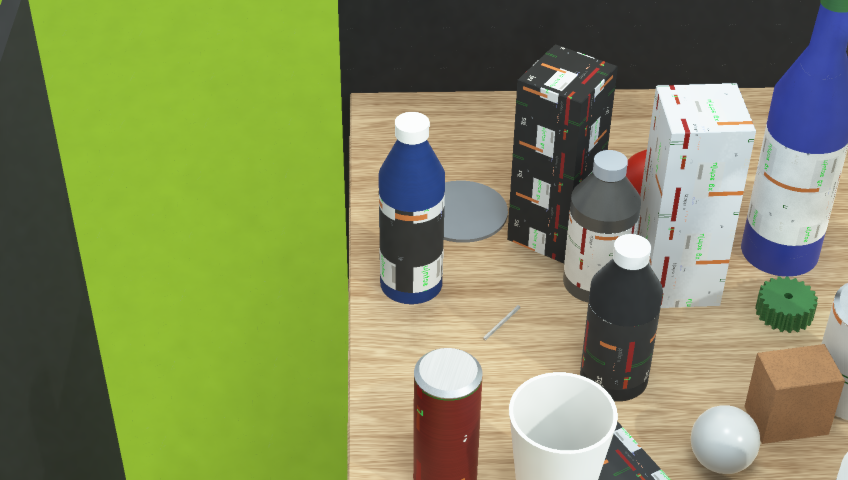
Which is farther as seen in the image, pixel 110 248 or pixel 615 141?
pixel 110 248

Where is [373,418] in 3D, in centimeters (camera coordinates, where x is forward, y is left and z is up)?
(122.2, 4.4, -15.5)

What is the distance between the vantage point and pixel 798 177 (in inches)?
50.59

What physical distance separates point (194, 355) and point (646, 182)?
4.054 ft

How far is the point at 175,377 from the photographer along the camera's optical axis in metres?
2.32

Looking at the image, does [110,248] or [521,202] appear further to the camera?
[110,248]

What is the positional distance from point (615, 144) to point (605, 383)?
1.228ft

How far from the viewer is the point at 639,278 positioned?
116.3cm

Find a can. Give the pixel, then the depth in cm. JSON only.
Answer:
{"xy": [446, 415], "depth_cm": 107.9}

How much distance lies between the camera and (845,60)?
123.2cm

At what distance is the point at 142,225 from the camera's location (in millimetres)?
2605

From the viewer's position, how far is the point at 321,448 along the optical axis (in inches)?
86.86

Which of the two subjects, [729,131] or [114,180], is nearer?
[729,131]

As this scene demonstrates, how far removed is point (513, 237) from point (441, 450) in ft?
1.12

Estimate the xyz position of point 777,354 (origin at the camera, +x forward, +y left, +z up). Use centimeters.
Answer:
(118.8, -29.9, -9.7)

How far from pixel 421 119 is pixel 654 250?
9.69 inches

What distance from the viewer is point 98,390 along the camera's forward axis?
1859mm

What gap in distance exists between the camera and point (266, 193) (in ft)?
8.79
